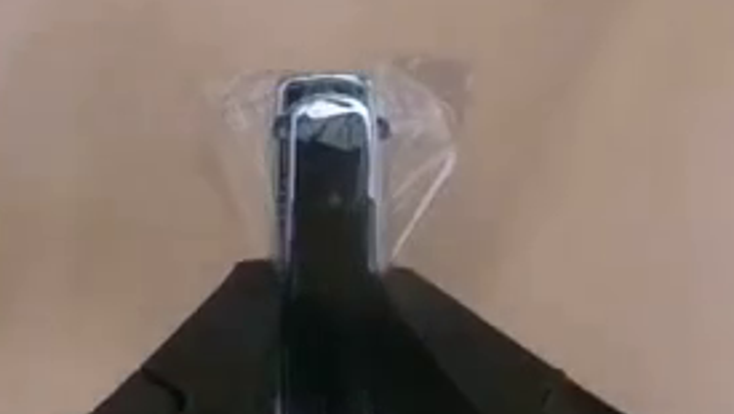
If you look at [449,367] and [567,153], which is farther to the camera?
[567,153]

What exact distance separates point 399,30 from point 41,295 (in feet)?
0.24

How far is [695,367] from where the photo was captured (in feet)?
0.53

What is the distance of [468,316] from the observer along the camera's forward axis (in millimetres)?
92

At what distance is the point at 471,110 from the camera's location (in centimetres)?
14.6

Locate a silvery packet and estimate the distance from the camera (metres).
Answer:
(324, 305), 0.100 metres

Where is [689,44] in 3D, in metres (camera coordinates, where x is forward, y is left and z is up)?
(0.153, -0.054, 0.028)

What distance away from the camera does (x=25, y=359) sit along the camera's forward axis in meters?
0.14

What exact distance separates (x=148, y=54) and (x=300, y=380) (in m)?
0.06

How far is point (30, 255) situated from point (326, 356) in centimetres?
6.0

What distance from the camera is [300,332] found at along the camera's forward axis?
0.328ft

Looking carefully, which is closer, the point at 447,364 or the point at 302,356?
the point at 447,364

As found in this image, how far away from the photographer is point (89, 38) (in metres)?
0.13

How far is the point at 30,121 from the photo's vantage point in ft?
0.43

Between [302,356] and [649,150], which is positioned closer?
[302,356]

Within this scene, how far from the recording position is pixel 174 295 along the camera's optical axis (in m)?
0.14

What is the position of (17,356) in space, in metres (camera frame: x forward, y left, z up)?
(0.136, 0.057, -0.024)

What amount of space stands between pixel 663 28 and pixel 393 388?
0.09 metres
